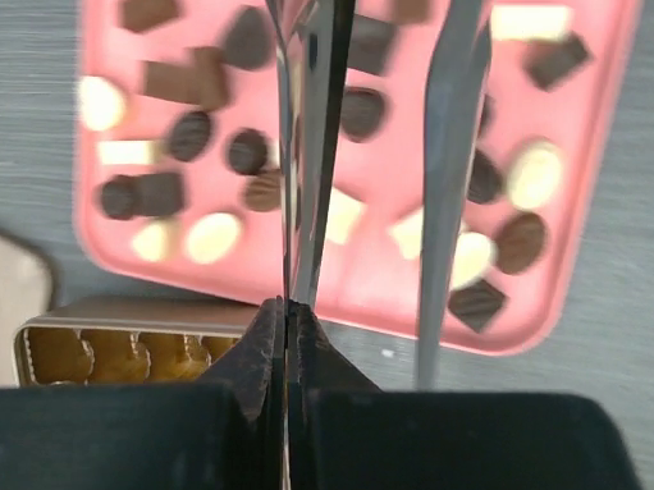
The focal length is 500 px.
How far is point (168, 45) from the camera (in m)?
0.31
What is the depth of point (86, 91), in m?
0.32
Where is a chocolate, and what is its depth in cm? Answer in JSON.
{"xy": [520, 239], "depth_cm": 26.6}
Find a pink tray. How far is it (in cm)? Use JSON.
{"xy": [369, 287], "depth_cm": 30.3}
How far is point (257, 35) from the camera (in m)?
0.28
